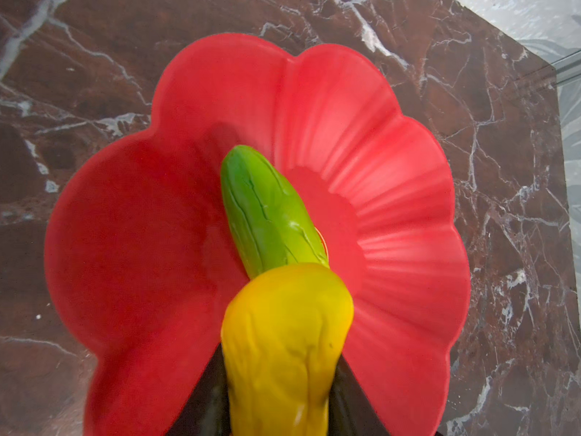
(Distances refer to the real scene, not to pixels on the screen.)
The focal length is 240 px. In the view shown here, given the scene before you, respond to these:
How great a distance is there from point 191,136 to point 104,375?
10.4 cm

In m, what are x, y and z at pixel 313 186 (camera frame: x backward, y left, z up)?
(-0.196, -0.018, 0.023)

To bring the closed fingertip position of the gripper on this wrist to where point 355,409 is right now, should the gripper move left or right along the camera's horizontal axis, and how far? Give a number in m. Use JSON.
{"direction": "right", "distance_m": 0.021}

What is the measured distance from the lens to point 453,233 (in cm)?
19.5

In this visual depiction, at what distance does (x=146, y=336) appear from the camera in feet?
0.377

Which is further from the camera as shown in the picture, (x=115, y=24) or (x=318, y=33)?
(x=318, y=33)

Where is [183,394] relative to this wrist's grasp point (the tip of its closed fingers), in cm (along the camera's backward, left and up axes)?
(-3.0, 5.0, -3.4)

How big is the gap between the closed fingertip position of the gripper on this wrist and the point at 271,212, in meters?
0.061

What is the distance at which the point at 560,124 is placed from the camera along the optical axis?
0.482 meters

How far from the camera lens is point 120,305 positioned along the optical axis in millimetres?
104

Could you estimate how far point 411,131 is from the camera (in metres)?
0.182

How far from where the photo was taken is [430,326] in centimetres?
19.3

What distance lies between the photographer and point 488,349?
293 millimetres

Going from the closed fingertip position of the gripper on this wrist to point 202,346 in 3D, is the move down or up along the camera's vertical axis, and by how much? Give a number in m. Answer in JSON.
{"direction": "down", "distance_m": 0.020}

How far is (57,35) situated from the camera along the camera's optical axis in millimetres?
130

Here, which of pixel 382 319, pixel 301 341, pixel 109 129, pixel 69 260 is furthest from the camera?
pixel 382 319

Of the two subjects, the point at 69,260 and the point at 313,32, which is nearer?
the point at 69,260

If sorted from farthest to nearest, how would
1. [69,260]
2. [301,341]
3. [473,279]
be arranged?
[473,279]
[69,260]
[301,341]

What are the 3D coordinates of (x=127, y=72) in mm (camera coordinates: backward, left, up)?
(-144, 100, 83)

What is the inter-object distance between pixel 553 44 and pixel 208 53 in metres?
0.612

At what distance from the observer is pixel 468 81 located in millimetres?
318

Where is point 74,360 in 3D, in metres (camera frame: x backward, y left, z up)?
(-0.123, 0.113, -0.070)

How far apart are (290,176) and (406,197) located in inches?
3.76

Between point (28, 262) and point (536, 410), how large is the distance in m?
0.542

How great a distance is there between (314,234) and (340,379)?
0.070 metres

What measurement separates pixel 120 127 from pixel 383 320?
8.84 inches

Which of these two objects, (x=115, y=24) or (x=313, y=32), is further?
(x=313, y=32)
